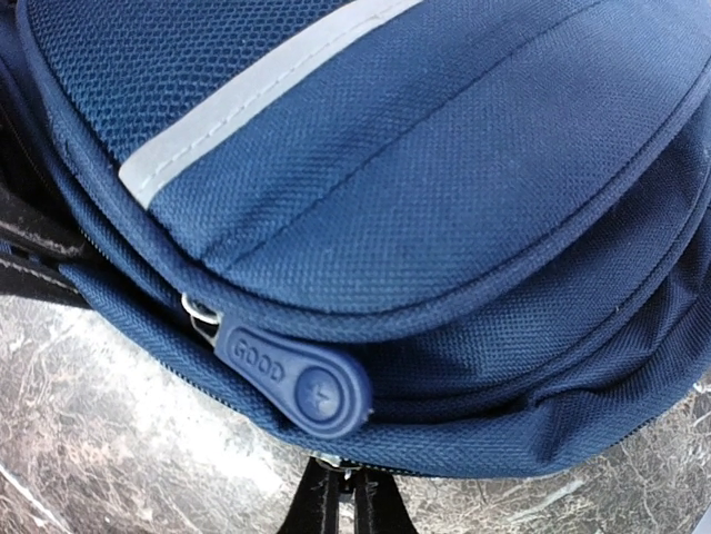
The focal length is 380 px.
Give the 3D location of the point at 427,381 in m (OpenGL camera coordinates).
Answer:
(0.014, -0.020, -0.063)

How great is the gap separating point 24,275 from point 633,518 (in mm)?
285

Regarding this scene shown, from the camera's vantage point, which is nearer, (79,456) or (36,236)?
(36,236)

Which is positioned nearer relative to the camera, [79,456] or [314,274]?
[314,274]

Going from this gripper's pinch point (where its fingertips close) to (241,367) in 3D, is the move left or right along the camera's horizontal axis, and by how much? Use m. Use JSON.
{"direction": "left", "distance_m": 0.018}

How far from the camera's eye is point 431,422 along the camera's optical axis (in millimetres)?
62

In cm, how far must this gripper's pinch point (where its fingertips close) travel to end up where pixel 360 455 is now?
4.0

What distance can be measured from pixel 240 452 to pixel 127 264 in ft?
0.339

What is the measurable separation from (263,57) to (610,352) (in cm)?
8.8

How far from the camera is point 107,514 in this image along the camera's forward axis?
13.8 centimetres

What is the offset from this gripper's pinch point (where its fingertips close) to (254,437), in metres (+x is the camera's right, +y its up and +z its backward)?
(-0.037, -0.017, -0.049)

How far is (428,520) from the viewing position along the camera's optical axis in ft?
0.459

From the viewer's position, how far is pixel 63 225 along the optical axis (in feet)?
0.244

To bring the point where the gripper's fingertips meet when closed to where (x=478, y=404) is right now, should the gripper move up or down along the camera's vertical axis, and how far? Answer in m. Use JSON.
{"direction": "up", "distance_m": 0.027}

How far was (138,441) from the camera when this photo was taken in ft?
0.463

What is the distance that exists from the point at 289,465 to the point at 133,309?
10.3 cm

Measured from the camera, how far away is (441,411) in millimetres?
62

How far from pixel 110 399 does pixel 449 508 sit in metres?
0.159

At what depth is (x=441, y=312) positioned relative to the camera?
5.3 cm

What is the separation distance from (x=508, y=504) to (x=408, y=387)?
0.132 meters

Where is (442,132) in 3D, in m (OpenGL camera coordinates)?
(0.016, 0.022, -0.057)

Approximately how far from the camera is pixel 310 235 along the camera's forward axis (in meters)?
0.056

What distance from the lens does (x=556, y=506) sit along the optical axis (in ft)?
0.460

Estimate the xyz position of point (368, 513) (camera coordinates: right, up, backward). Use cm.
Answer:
(0.4, -4.6, -6.2)

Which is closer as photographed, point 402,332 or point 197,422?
point 402,332
